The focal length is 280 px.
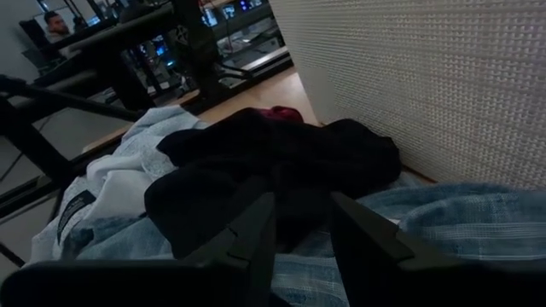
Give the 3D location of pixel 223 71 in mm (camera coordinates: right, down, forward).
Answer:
(-127, -201, 665)

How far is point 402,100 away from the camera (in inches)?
10.09

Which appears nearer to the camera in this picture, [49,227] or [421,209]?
[421,209]

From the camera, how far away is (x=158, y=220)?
6.73 inches

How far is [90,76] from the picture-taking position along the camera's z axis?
872 millimetres

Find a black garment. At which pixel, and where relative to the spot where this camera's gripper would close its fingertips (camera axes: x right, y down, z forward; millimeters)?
[273,162], offset (-12, -13, 100)

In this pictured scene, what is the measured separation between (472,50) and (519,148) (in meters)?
0.074

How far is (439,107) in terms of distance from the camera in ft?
0.729

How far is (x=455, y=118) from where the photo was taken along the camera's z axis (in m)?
0.214

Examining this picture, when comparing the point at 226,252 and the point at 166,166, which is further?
the point at 166,166

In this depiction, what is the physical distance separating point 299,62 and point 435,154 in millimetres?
223

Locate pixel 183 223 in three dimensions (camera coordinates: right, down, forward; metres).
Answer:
(-0.055, 0.041, 0.165)

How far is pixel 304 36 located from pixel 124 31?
2.479 ft

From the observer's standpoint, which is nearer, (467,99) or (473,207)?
(473,207)

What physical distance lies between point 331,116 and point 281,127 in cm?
18.9

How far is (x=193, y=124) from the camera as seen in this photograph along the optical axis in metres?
0.386

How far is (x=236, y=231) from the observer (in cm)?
7.1

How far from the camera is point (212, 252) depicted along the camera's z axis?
0.060 m
